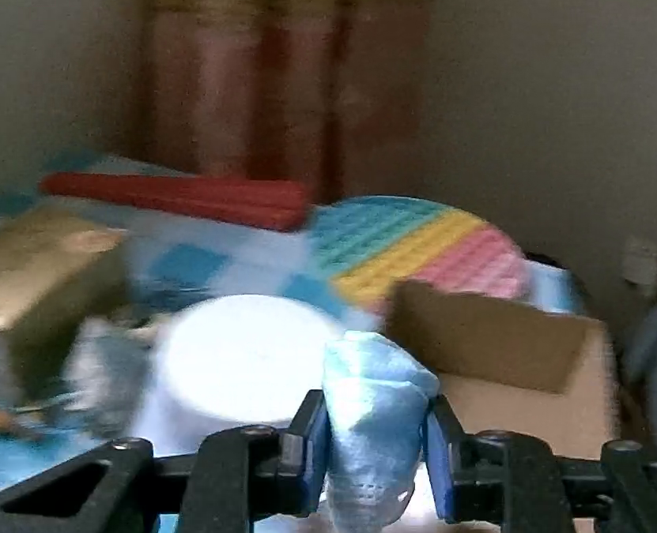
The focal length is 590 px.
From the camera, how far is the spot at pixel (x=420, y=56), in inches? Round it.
43
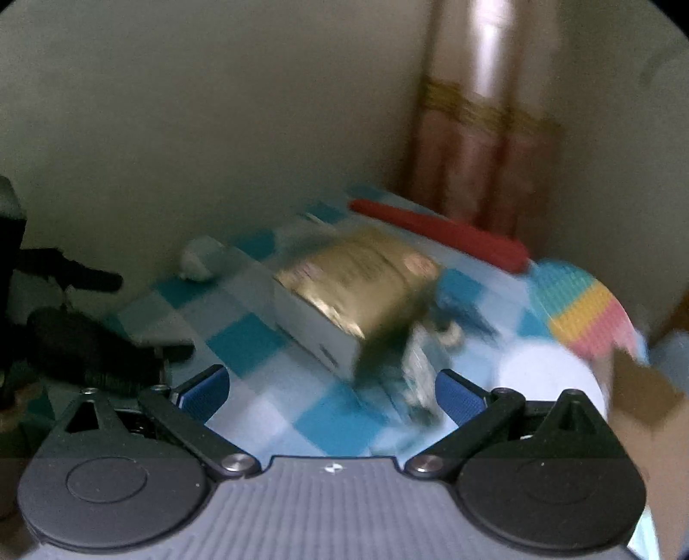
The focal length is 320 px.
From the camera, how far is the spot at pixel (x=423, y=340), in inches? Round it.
10
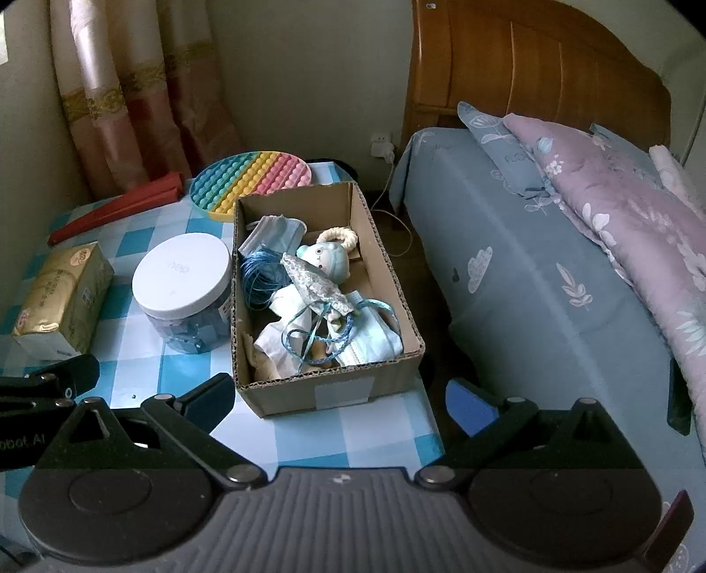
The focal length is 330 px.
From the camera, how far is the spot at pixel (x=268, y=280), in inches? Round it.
12
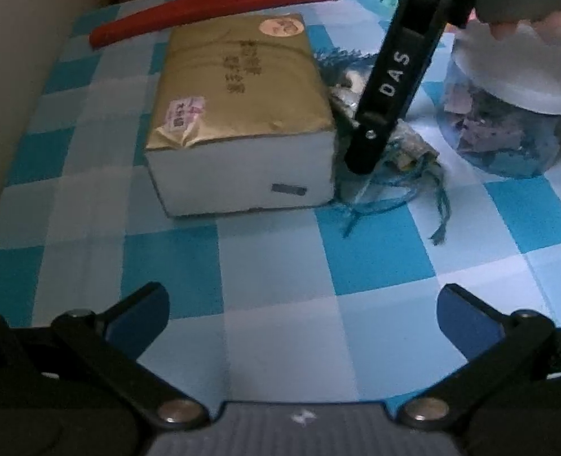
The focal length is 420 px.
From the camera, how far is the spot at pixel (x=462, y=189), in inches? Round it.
9
